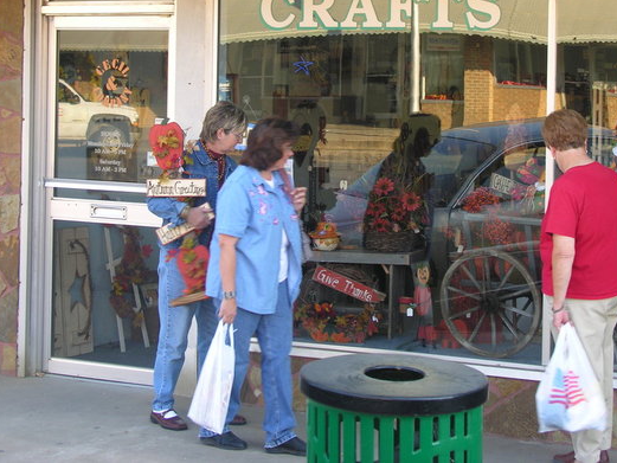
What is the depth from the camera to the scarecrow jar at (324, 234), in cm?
884.6
